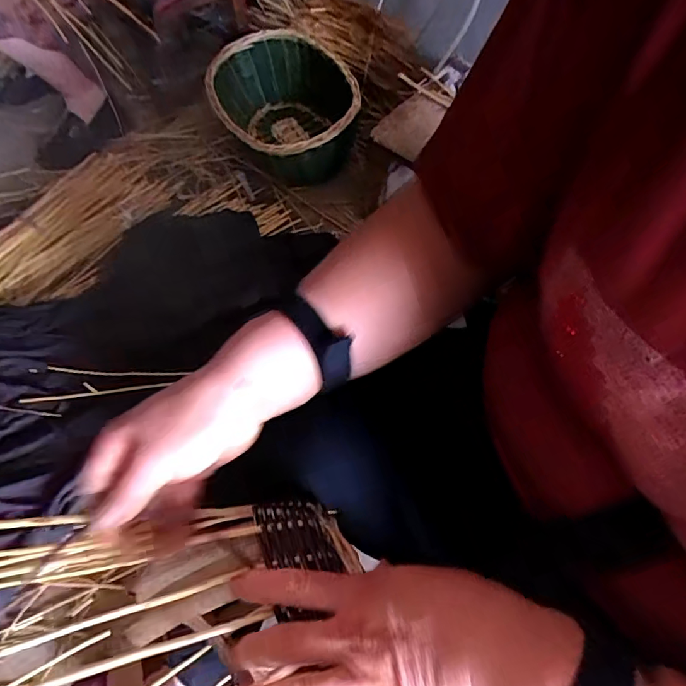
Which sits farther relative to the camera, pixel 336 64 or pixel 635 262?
pixel 336 64

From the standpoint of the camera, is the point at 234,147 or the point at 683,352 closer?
the point at 683,352

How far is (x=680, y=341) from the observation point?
0.176 meters

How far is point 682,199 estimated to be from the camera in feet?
0.563

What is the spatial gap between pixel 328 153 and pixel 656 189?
3.923 feet

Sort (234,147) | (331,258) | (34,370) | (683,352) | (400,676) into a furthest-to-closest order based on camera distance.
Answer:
(234,147) > (34,370) > (331,258) > (400,676) > (683,352)

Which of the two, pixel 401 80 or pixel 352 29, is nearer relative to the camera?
pixel 401 80

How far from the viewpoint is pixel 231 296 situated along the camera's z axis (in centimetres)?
101.6

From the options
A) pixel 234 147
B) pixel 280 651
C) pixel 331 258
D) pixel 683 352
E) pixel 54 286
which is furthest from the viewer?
pixel 234 147

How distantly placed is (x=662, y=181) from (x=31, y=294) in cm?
114.9

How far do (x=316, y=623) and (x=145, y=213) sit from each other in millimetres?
1157

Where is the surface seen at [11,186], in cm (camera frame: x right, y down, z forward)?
(-82.0, -38.6, 125.5)

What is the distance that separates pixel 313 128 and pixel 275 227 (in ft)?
1.413

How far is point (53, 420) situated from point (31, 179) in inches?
27.24

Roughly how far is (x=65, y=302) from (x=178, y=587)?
2.580ft

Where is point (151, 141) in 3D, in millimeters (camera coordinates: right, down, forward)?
(-520, -546, 1359)

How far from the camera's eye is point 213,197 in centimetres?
120.4

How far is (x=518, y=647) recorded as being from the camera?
0.707 ft

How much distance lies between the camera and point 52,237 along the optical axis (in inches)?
43.43

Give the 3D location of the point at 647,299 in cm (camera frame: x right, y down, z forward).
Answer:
(11.9, -1.7, 18.4)

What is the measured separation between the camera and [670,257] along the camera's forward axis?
0.177 m

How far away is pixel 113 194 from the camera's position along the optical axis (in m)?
1.179

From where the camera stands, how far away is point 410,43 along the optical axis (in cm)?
124.0
